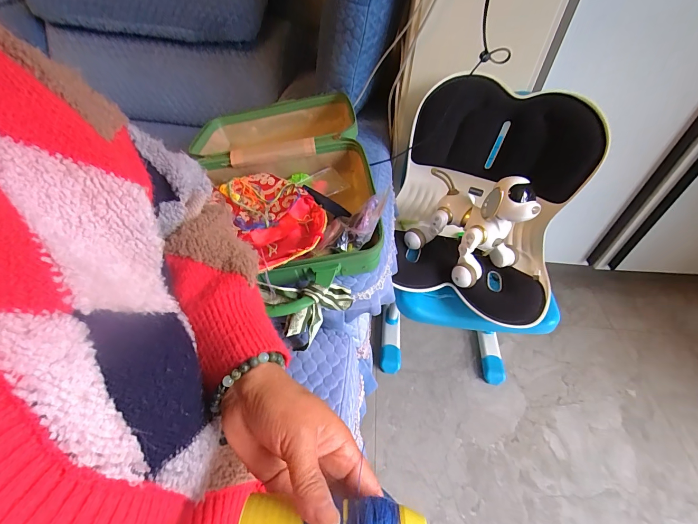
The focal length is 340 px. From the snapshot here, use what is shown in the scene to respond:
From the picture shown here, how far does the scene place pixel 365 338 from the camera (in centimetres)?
74.8

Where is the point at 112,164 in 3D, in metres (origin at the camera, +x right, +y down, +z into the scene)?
(-0.143, -0.059, 0.203)

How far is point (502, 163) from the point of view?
32.19 inches

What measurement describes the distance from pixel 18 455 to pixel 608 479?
111.6 cm

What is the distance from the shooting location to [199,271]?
297 millimetres

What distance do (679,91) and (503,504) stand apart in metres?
1.226

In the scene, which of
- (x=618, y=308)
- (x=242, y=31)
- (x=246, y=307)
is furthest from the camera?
(x=618, y=308)

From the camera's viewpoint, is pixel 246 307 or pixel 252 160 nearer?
pixel 246 307

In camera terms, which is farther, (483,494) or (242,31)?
(242,31)

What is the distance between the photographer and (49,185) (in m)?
0.183

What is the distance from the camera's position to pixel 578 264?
127.6 centimetres

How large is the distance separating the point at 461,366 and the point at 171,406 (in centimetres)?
96.5

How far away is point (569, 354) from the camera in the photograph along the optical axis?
1.091 m

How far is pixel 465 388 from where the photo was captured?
0.976m

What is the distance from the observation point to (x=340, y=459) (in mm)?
237

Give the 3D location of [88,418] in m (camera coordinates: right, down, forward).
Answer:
(-0.130, 0.078, 0.168)

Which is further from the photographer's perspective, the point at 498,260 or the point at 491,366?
the point at 491,366

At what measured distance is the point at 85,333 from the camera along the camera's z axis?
17.0 centimetres

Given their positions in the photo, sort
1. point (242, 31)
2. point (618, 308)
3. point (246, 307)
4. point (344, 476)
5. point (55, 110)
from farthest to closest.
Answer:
1. point (618, 308)
2. point (242, 31)
3. point (246, 307)
4. point (344, 476)
5. point (55, 110)

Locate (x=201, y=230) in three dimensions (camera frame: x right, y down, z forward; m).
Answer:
(-0.135, -0.029, 0.309)

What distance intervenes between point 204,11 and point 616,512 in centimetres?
165.9

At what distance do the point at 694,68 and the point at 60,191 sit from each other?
1452mm

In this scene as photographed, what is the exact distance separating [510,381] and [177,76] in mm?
1389
